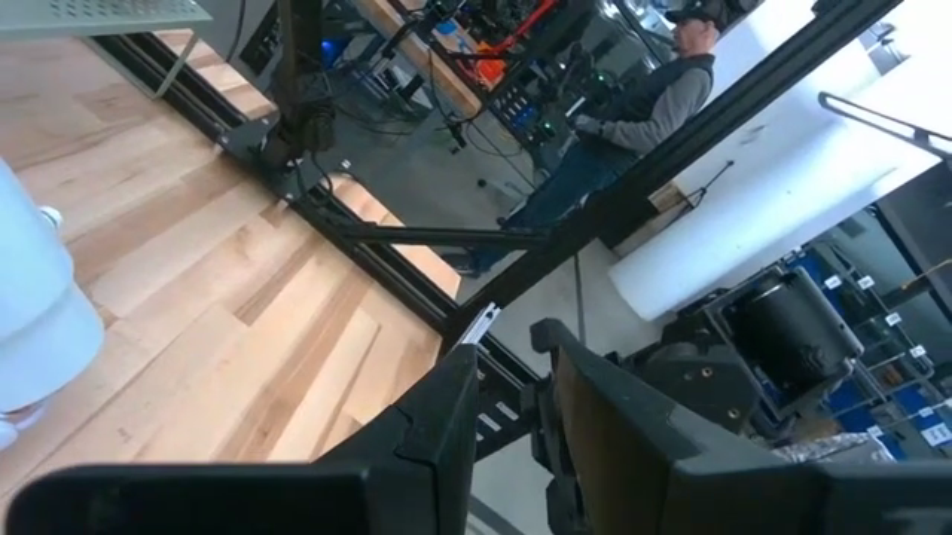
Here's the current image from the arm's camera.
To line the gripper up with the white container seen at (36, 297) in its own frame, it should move 24 cm left and 4 cm down.
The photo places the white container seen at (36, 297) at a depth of 25 cm.
